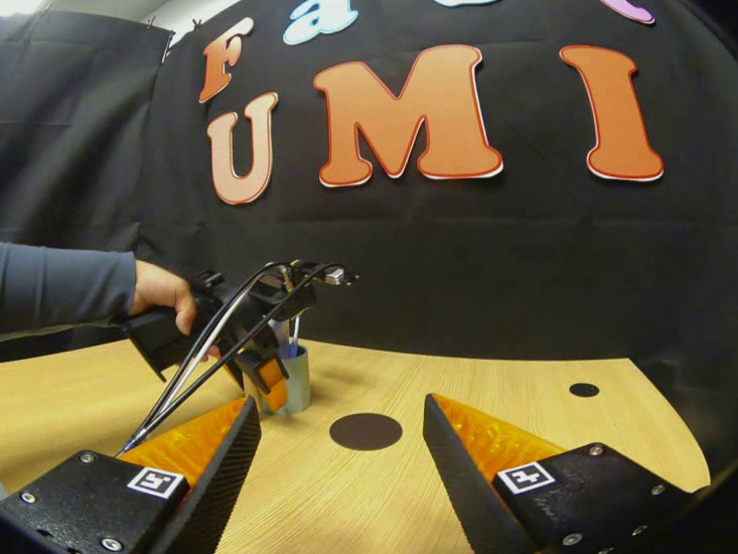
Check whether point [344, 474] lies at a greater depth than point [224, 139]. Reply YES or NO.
NO
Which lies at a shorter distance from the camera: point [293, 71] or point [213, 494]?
Point [213, 494]
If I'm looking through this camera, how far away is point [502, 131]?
45.0 cm
